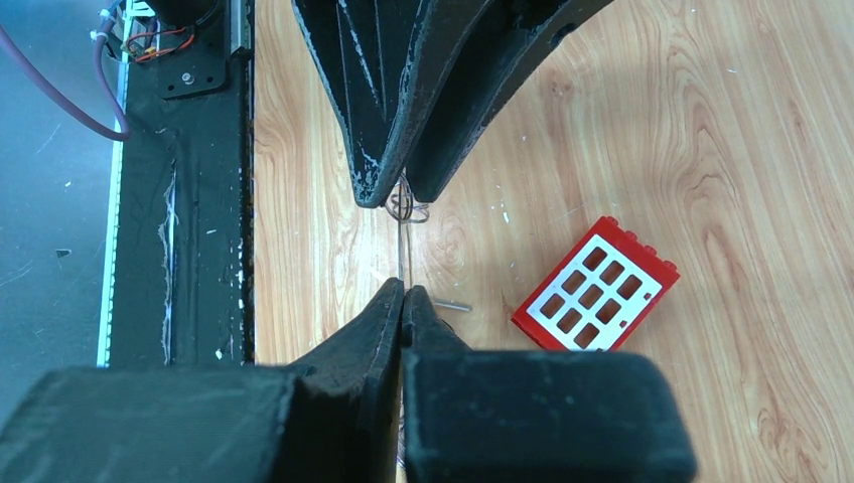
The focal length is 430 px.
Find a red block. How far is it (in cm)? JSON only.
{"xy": [591, 302], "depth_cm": 28.6}
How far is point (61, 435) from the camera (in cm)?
3.1
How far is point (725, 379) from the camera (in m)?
0.293
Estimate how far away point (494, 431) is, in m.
0.030
